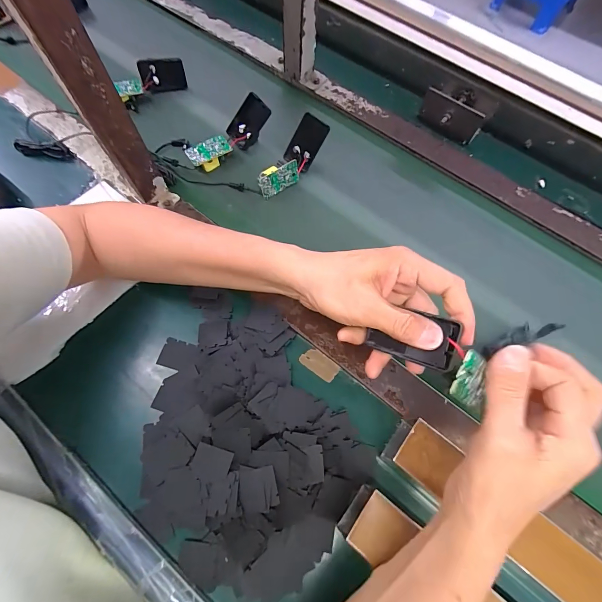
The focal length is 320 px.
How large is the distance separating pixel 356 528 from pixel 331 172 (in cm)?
46.6

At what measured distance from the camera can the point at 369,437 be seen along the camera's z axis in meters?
0.36

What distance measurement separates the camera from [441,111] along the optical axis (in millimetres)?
516

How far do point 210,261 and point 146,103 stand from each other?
1.390 feet

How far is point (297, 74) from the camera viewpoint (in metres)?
0.57

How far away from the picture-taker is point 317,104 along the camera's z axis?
1.854 ft

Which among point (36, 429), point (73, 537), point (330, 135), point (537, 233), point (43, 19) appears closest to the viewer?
point (43, 19)

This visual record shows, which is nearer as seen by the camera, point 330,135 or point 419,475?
point 419,475

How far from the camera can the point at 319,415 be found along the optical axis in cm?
35.0

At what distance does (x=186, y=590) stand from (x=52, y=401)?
9.40 inches

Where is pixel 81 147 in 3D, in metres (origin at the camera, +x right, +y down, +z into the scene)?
(-0.350, -0.245, 0.511)

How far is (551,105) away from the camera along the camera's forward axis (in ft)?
1.64

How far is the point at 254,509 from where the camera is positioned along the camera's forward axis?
30.6 cm

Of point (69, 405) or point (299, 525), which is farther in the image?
point (69, 405)

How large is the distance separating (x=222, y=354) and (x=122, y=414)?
125mm

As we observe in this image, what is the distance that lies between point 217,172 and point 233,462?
1.337 ft

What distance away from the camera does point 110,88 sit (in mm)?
331

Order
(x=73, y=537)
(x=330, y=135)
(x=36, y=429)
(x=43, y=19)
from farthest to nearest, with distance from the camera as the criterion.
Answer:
(x=330, y=135) → (x=36, y=429) → (x=73, y=537) → (x=43, y=19)

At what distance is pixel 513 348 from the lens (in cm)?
23.3

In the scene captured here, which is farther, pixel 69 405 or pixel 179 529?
pixel 69 405

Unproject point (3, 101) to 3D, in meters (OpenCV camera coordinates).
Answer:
(-0.502, -0.337, 0.541)

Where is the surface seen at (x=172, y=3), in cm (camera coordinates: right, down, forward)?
(-26.1, -60.7, 65.5)

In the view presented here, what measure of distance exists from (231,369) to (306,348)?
0.306ft
